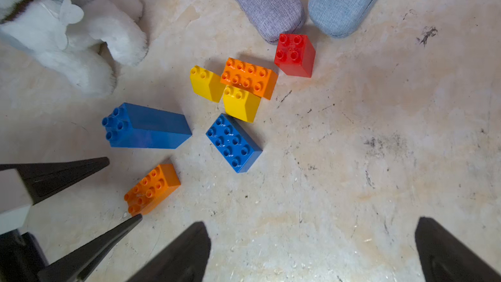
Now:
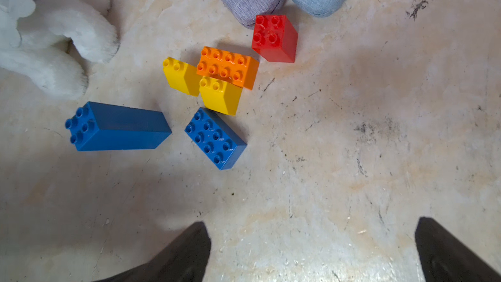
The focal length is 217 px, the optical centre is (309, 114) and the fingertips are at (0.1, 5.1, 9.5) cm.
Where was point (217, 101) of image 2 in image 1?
[238, 108]
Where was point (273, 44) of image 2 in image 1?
[294, 61]
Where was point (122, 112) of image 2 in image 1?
[150, 113]
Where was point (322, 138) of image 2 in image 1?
[333, 149]
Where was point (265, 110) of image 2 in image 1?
[282, 120]
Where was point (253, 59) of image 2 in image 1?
[273, 72]
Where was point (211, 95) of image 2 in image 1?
[233, 102]
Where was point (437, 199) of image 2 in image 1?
[440, 214]
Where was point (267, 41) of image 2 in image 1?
[288, 58]
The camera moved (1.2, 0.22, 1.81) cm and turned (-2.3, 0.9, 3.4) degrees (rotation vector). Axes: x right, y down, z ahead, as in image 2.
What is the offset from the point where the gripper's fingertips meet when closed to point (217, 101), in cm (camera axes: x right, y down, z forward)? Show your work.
Match in image 1: (238, 108)
Lens distortion: small
With the camera's turn undone = (238, 108) rotated by (2.3, -0.9, -3.4) degrees = (234, 104)
Shift in x = 234 − 217 = 17 px
Pixels from centre = 234 − 309 = -75 px
Depth = (focal length × move right − pixels from centre × move ahead) ÷ shift = (217 × 1.2 − (-75) × 1.81) ÷ 17 = (260.4 − (-135.75)) ÷ 17 = 396.15 ÷ 17 = 23.3 cm
Right of the camera = (x − centre x) × depth ÷ focal length = (217 − 309) × 23.3 ÷ 217 = -9.9 cm
Down from the camera = (y − centre y) × depth ÷ focal length = (101 − 114) × 23.3 ÷ 217 = -1.4 cm
Offset = (right, down, depth) − fingertips = (-9.9, -1.4, 23.3) − (0.1, 5.1, 9.5) = (-10.0, -6.5, 13.8) cm
Between the fingers? no
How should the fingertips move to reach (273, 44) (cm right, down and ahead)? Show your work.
Match in image 1: (294, 61)
Lens distortion: small
With the camera's turn undone = (294, 61) rotated by (2.3, -0.9, -3.4) degrees = (287, 53)
Shift in x = 287 − 273 = 14 px
Pixels from centre = 287 − 309 = -22 px
Depth = (focal length × move right − pixels from centre × move ahead) ÷ shift = (217 × 1.2 − (-22) × 1.81) ÷ 14 = (260.4 − (-39.82)) ÷ 14 = 300.22 ÷ 14 = 21.4 cm
Right of the camera ≈ -3.6 cm
Down from the camera ≈ -6.4 cm
Offset = (right, down, depth) − fingertips = (-3.6, -6.4, 21.4) − (0.1, 5.1, 9.5) = (-3.7, -11.5, 11.9) cm
Between the fingers? no
